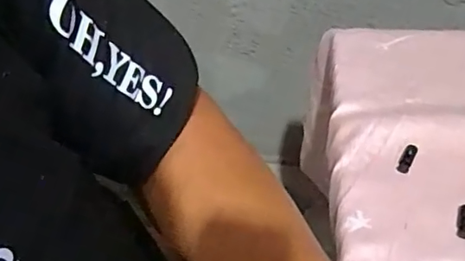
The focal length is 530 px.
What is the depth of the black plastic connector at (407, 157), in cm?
42.0
